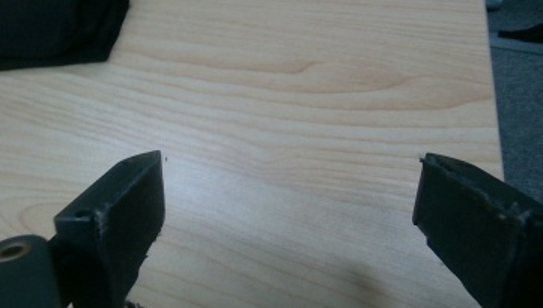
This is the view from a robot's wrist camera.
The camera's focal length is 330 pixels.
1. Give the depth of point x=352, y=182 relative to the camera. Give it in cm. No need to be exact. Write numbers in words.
Fifteen centimetres.
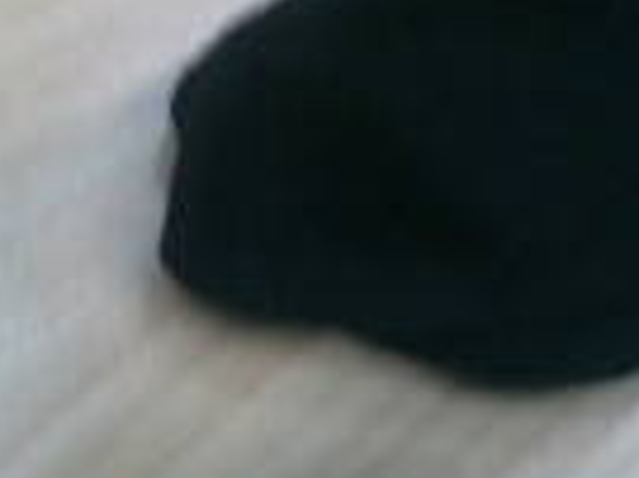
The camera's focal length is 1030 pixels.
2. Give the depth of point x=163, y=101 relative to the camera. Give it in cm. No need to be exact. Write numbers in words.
Sixteen centimetres.
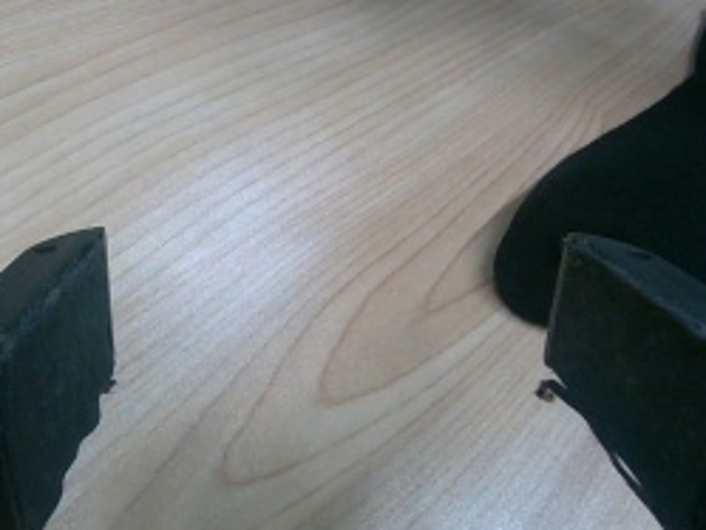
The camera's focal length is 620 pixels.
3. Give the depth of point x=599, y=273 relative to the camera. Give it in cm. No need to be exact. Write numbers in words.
Nine centimetres.
